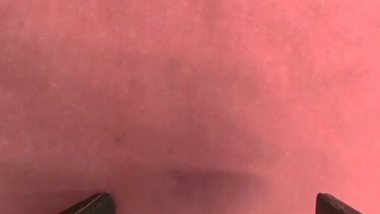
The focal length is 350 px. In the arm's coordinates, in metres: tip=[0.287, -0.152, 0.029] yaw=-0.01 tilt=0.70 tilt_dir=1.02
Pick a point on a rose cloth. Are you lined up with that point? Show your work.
Rose cloth: at (208, 104)
Where the gripper would land, going straight down: (196, 184)
Gap right in the picture ~ 0.007 m
Gap up in the picture ~ 0.038 m
Picture right, in the arm's axes = (cos(yaw), sin(yaw)) = (cos(-0.01), sin(-0.01)) = (1.000, -0.010)
Picture up, in the arm's axes = (-sin(yaw), cos(yaw)) = (0.010, 1.000)
Move = gap right * picture right + gap up * picture up = 0.007 * (1.000, -0.010) + 0.038 * (0.010, 1.000) = (0.007, 0.038) m
Goal = tip + move = (0.287, -0.152) + (0.007, 0.038) = (0.294, -0.114) m
Distance to move = sqrt(0.007**2 + 0.038**2) = 0.039 m
Lined up (within 0.02 m)? 0.039 >= 0.02, so no
